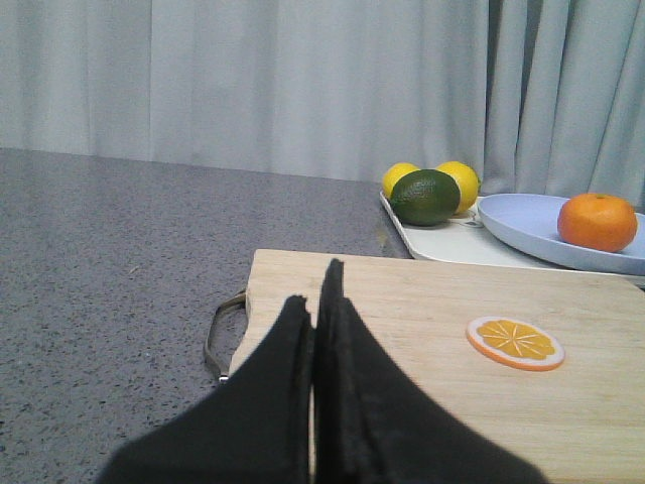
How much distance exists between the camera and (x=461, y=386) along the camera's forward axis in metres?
0.264

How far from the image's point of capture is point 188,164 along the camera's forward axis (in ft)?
2.565

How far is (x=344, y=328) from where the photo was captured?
0.101 metres

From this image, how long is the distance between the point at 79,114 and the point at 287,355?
2.460ft

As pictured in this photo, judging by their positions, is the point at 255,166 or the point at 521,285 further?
the point at 255,166

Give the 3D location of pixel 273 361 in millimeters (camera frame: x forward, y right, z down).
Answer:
(88, -9, 25)

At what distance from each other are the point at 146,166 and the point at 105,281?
40.4cm

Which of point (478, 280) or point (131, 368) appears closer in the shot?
point (131, 368)

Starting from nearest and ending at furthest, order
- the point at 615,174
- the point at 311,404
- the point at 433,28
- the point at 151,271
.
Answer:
the point at 311,404 → the point at 151,271 → the point at 433,28 → the point at 615,174

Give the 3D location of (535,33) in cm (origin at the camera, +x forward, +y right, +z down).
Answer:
(71.7, 30.6, -26.7)

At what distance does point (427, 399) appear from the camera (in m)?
0.077

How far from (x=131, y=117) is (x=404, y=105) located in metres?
0.410

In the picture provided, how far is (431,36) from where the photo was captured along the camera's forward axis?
72.7cm

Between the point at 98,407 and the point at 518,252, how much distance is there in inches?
16.89

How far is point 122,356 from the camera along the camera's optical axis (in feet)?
0.929

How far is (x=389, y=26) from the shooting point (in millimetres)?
720

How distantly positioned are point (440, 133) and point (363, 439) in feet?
2.471

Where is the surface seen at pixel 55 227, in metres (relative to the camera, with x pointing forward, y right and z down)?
(0.470, -0.252, 0.007)

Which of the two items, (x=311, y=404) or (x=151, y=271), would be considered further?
(x=151, y=271)

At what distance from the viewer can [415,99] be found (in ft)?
2.488

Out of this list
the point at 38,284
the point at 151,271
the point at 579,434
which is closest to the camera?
the point at 579,434

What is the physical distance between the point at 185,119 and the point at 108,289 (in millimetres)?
437

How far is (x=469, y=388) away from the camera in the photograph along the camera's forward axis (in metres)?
0.264
